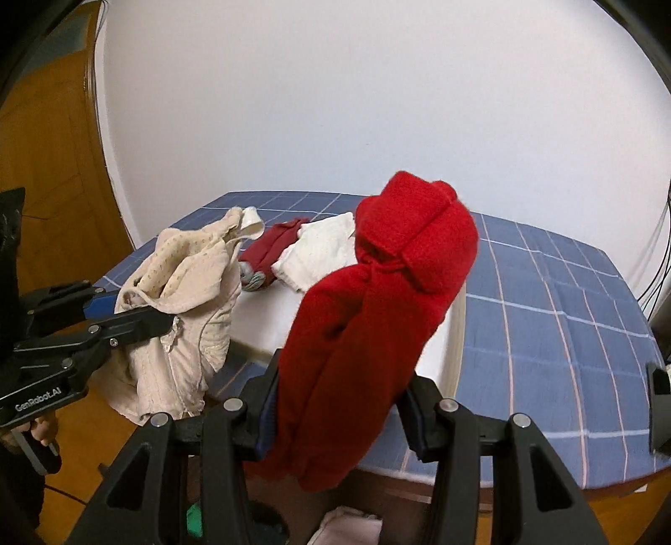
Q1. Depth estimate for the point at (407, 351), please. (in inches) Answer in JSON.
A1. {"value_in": 3.2}

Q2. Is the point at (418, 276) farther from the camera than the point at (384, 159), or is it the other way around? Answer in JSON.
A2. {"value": "point at (384, 159)"}

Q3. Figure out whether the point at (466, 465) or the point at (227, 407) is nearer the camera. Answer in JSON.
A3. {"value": "point at (466, 465)"}

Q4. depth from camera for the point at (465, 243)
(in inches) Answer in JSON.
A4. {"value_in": 3.1}

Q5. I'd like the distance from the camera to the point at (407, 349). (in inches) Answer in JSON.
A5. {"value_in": 3.2}

